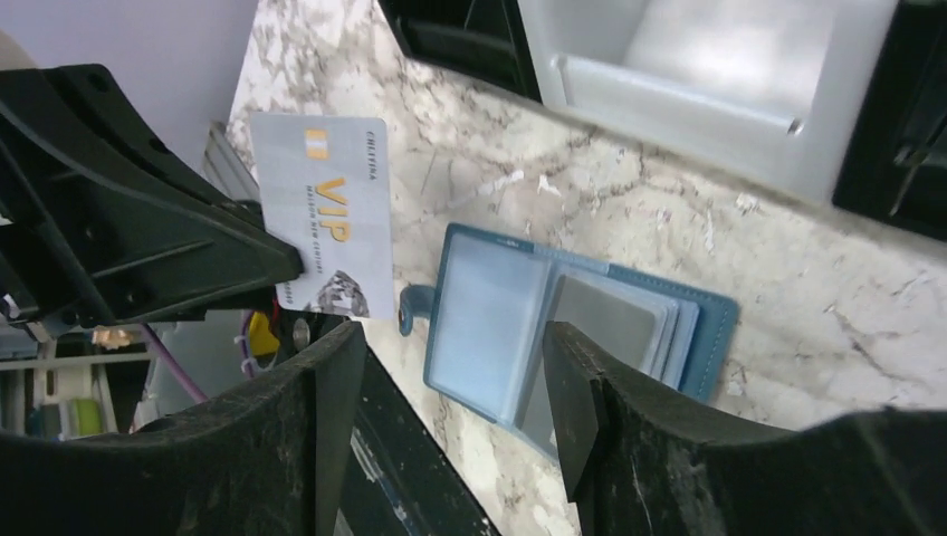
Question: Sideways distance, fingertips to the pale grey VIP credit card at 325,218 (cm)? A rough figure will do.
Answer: For the pale grey VIP credit card at 325,218: 5 centimetres to the left.

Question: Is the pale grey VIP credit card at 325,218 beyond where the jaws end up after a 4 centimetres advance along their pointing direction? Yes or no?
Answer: Yes

